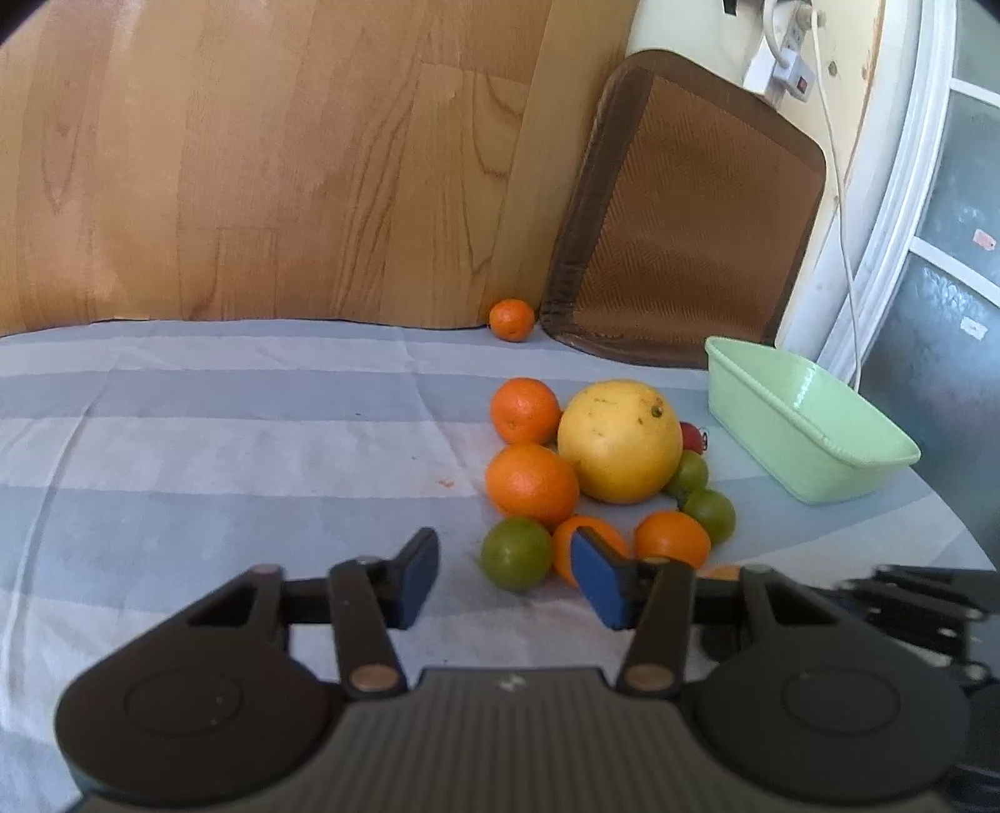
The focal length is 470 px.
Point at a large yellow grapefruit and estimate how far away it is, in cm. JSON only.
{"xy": [619, 430], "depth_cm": 20.9}
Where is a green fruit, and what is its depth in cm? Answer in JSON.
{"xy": [515, 557], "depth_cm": 16.6}
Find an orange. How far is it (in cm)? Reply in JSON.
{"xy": [529, 481], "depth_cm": 18.5}
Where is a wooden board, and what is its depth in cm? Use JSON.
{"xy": [199, 159], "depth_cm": 24.9}
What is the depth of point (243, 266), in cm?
31.4
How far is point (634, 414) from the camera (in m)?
0.209
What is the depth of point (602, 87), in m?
0.324
